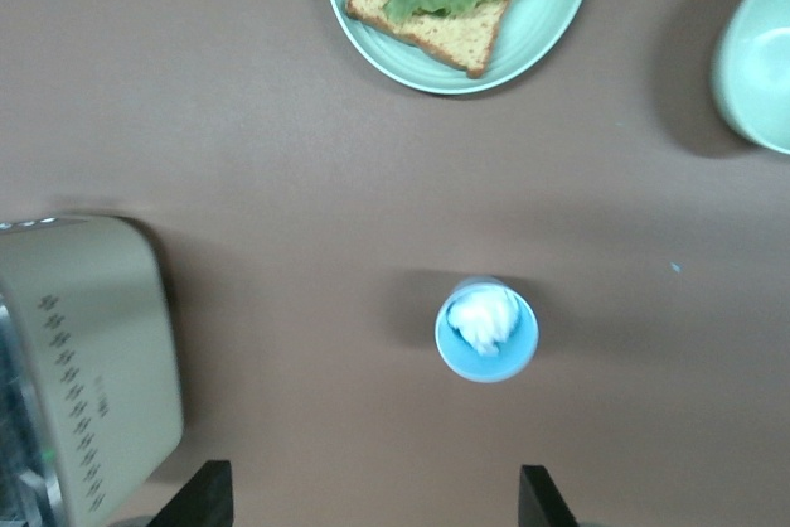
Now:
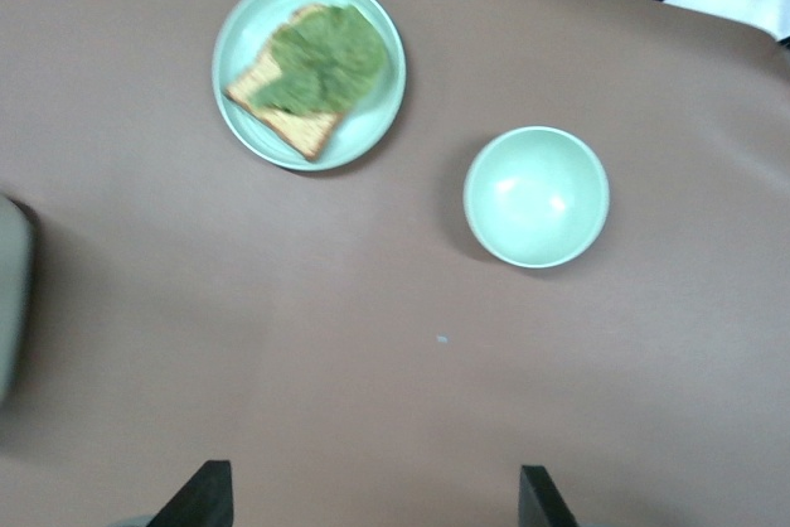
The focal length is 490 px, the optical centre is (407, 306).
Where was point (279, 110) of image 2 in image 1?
[427, 15]
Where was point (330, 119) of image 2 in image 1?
[497, 10]
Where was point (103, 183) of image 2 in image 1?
[216, 169]
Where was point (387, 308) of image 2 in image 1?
[601, 245]
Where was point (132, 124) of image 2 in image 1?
[230, 83]
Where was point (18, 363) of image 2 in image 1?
[183, 394]
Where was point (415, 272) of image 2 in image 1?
[632, 194]
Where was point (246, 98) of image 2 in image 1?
[378, 9]
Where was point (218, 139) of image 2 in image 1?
[344, 75]
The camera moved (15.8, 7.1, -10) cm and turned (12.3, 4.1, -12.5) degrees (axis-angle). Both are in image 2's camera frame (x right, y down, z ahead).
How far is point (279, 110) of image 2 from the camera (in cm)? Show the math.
Same point in image 1: (427, 15)
Lens distortion: small
With the camera's turn undone = (427, 15) rotated by (-12.3, -4.1, 12.5) degrees = (438, 149)
Shift in x = 438 - 279 = 159 px
Pixels from centre = 438 - 407 = 31 px
Depth = (focal length * move right - pixels from centre * move ahead) / shift = (490 * 15.8 - 31 * (-10)) / 159 = (7742 - (-310)) / 159 = 8052 / 159 = 50.6 cm
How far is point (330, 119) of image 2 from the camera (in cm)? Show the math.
Same point in image 1: (497, 10)
Lens distortion: small
With the camera's turn undone = (497, 10) rotated by (-12.3, -4.1, 12.5) degrees = (499, 160)
Shift in x = 499 - 330 = 169 px
Pixels from centre = 499 - 407 = 92 px
Depth = (focal length * move right - pixels from centre * move ahead) / shift = (490 * 15.8 - 92 * (-10)) / 169 = (7742 - (-920)) / 169 = 8662 / 169 = 51.3 cm
